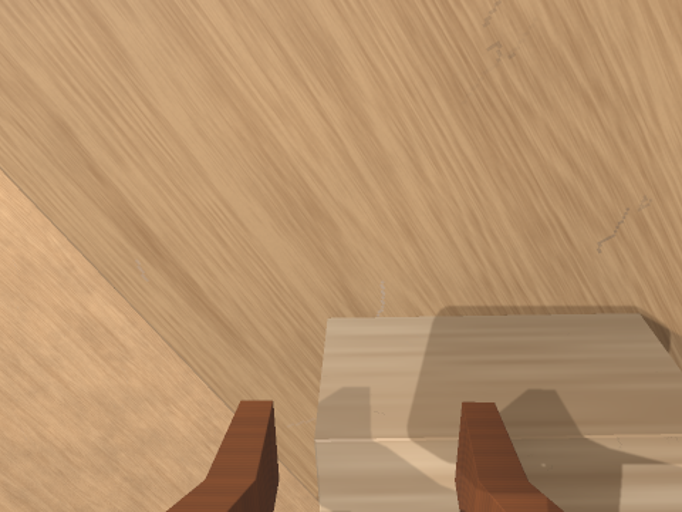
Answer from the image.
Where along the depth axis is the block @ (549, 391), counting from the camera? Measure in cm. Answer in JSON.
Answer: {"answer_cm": 13.2}
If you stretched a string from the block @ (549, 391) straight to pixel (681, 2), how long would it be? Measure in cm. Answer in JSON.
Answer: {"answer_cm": 8.6}
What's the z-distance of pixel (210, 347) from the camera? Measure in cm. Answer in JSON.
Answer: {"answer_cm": 16.8}
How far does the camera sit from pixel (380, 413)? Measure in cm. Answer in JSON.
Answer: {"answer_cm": 12.9}
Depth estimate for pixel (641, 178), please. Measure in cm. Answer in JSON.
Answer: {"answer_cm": 14.2}
